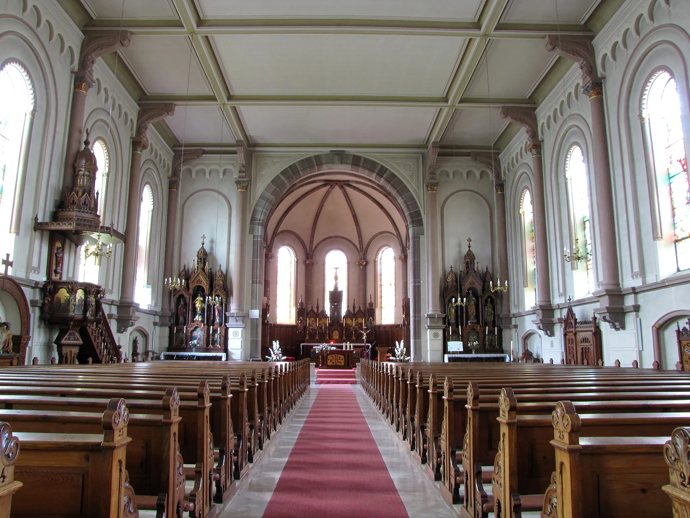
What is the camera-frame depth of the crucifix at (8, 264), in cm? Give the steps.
Opposite edges: (8, 253), (6, 275)
True size parallel to the image plane: about 40.7 cm
Size in pixels = sqrt((8 - 6)^2 + (275 - 253)^2) = 22 px
Focal length: about 500 px
Depth = focal length * true size / size in pixels = 500 * 40.7 / 22 = 925.0 cm
